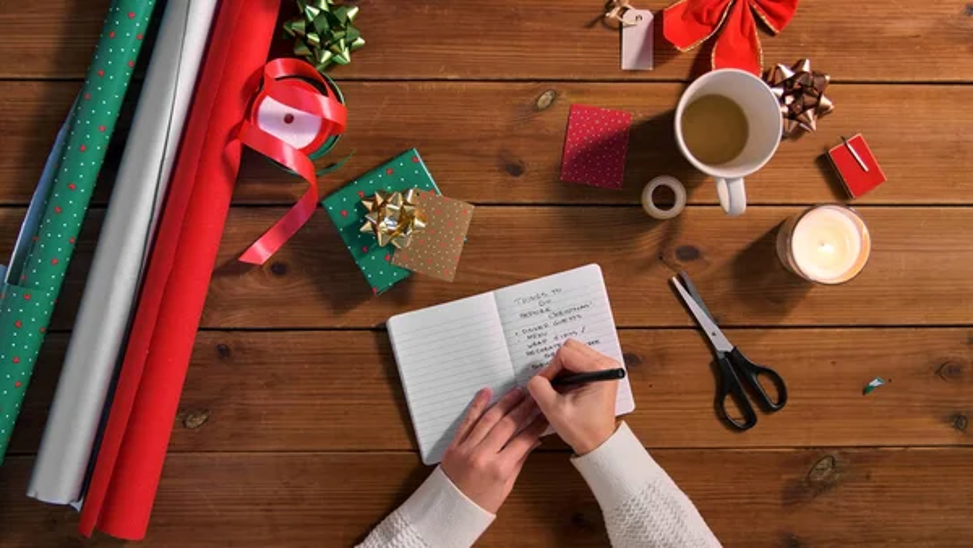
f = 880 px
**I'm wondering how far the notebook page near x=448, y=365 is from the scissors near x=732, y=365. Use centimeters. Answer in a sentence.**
The distance from the scissors near x=732, y=365 to the notebook page near x=448, y=365 is 25.0 centimetres.

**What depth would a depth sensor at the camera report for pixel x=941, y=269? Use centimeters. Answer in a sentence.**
The z-distance from the camera to pixel x=941, y=269 is 79.0 centimetres.

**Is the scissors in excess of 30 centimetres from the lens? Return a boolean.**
True

